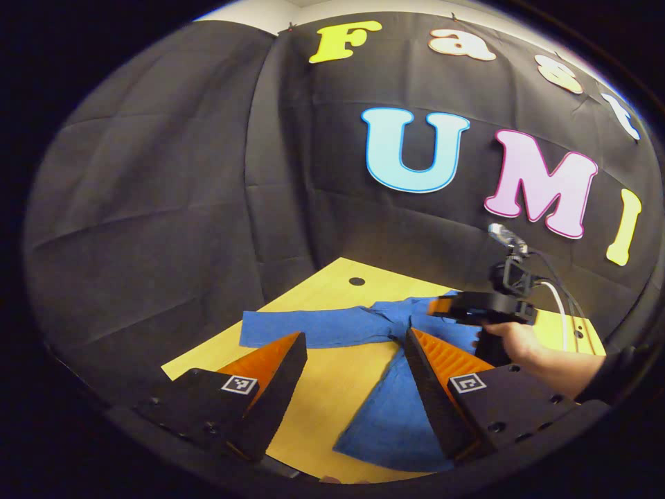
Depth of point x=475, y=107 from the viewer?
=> approx. 411 mm
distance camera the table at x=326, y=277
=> approx. 734 mm
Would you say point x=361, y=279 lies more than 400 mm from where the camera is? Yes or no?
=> yes
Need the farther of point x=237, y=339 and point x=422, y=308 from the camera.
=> point x=422, y=308
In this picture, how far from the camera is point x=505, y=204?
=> approx. 482 mm
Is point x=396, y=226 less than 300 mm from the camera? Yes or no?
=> no
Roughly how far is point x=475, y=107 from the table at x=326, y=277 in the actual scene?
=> approx. 789 mm
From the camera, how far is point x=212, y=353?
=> approx. 385 mm
